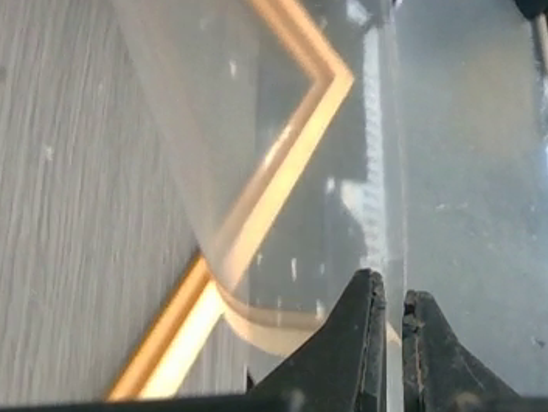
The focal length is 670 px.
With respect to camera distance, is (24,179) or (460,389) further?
(24,179)

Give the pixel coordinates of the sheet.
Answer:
[269, 75]

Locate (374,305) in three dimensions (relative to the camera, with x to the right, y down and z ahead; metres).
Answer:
(0.019, 0.019, 0.124)

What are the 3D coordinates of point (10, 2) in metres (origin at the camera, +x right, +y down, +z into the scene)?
(-0.126, -0.100, 0.363)

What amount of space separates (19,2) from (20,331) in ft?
0.535

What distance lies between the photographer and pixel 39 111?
358mm

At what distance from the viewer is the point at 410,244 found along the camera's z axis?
0.541m

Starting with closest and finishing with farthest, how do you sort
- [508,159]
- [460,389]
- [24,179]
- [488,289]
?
[460,389]
[24,179]
[488,289]
[508,159]

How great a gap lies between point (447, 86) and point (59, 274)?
0.446 m

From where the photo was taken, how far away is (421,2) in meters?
0.667

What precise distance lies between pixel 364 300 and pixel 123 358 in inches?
9.76

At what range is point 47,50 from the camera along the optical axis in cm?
36.9

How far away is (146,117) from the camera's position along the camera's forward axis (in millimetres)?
399

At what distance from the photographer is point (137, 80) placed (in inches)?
15.81

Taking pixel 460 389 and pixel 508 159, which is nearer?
pixel 460 389

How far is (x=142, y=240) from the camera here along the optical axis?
0.377m

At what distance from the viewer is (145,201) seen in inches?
15.14

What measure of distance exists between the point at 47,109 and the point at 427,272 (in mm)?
318
